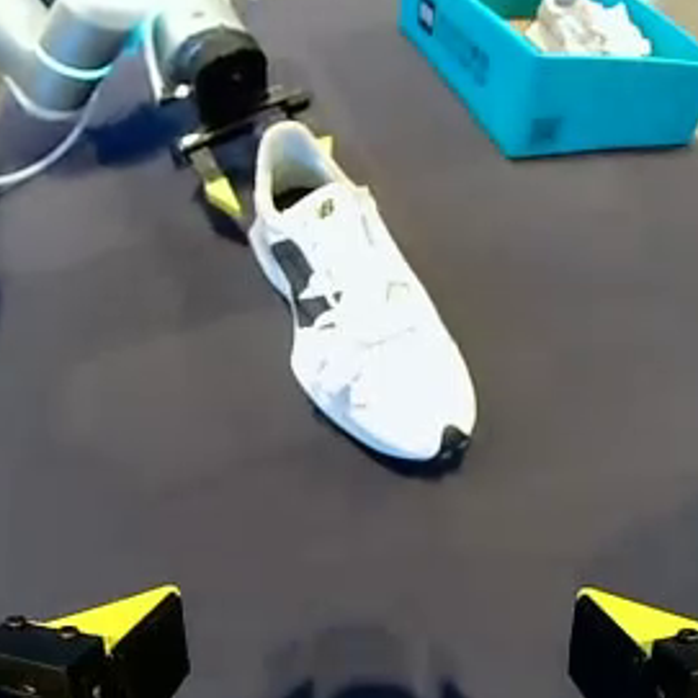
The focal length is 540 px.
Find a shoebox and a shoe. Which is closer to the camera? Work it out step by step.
Shoebox: at (537, 101), depth ≈ 48.4 cm
Shoe: at (377, 359), depth ≈ 36.0 cm
Comparison: 36.0 < 48.4
Closer to the camera: shoe
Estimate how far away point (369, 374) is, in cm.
35.8
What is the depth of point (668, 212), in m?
0.537
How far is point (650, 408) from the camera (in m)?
0.427
